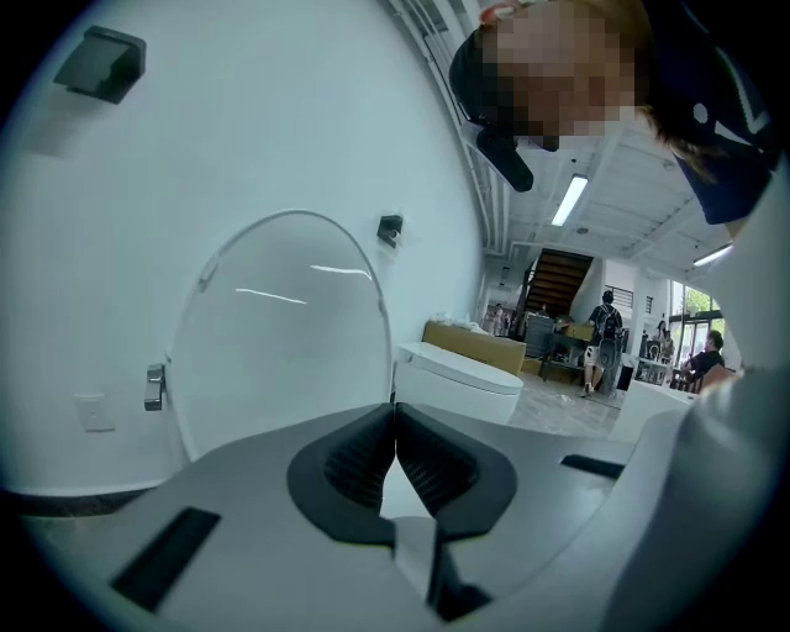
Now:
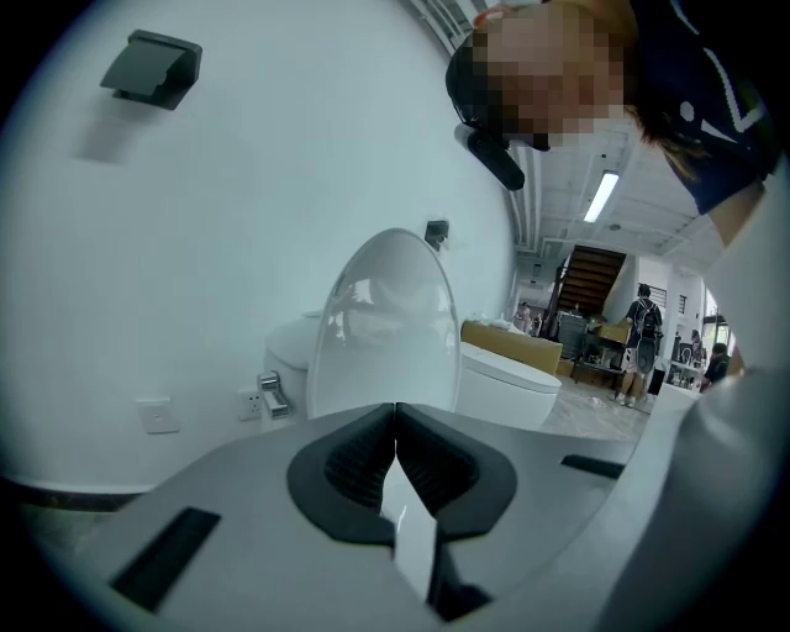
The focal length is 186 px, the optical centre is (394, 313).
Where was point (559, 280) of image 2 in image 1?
[527, 283]
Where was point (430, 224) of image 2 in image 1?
[383, 218]
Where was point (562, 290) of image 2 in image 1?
[529, 292]
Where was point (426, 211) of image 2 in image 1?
[381, 207]
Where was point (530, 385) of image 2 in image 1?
[489, 386]
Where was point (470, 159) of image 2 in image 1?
[435, 158]
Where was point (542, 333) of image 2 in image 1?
[510, 334]
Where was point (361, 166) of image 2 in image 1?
[303, 156]
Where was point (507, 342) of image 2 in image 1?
[471, 342]
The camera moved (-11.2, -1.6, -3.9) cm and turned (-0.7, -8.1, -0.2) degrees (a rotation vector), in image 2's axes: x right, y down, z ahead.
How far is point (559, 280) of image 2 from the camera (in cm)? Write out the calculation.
Match in image 1: (527, 283)
Lens distortion: too large to triangulate
Depth by eye ≈ 382.2 cm
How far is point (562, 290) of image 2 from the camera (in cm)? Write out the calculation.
Match in image 1: (529, 292)
Lens distortion: too large to triangulate
Depth by eye ≈ 374.5 cm
